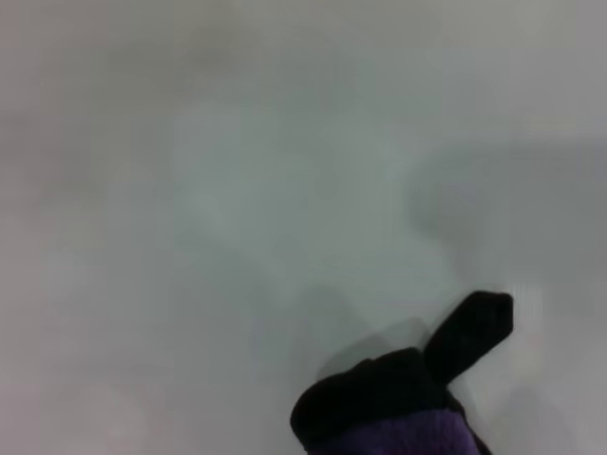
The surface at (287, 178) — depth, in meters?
0.250 m
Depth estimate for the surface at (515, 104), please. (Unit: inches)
9.9 in
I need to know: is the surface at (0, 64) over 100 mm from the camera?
yes
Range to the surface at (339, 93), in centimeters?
25.4 cm
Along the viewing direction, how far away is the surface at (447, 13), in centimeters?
25.6 cm
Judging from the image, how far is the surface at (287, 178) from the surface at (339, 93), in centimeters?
4.0 cm
